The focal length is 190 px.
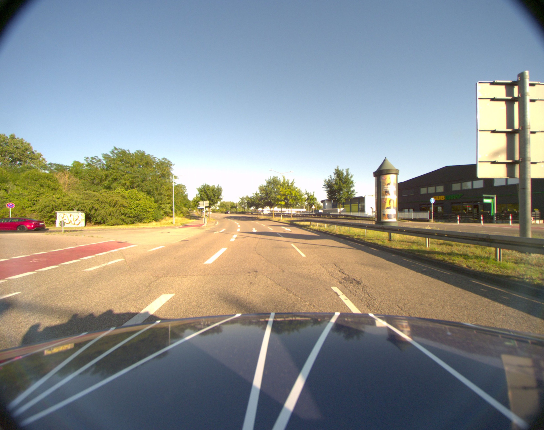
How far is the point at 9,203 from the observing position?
69.1 ft

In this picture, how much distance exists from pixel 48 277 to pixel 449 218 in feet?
135

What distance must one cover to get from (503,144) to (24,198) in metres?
45.6

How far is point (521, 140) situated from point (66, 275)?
14301 mm

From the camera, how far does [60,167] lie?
53.1 meters

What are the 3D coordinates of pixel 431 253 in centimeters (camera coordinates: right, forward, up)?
(516, 621, -119)

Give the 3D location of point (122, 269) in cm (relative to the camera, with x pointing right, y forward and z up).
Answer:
(-491, 624, -172)

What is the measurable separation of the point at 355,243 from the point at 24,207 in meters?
40.0

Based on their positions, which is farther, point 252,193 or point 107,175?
point 252,193

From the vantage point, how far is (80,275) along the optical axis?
5.62 m

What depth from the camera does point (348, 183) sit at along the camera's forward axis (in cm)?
3645

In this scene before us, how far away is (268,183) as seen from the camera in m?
44.5

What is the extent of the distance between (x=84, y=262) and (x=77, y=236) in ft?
38.7

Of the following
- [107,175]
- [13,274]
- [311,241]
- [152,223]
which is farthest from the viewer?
[107,175]

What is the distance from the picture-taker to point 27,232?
1872 centimetres

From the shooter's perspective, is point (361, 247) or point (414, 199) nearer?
point (361, 247)

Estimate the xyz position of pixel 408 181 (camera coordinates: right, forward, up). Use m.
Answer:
(24.94, 35.16, 6.61)

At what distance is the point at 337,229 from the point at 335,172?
2428cm

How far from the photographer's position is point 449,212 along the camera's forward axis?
1152 inches

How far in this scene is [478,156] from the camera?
5.89 m

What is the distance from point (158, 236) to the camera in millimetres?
15221

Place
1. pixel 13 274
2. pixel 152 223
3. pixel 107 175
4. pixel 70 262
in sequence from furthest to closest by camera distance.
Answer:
pixel 107 175 > pixel 152 223 > pixel 70 262 > pixel 13 274

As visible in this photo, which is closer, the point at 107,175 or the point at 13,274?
the point at 13,274
